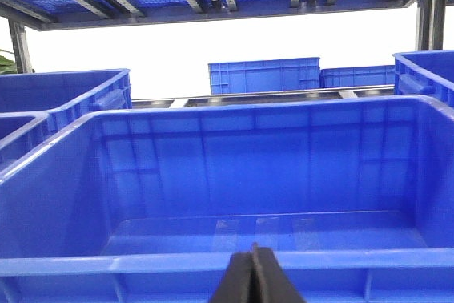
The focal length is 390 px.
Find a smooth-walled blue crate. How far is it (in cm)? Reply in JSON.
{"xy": [292, 73], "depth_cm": 140.5}
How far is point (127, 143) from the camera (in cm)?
50.8
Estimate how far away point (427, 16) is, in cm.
167.5
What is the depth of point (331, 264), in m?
0.200
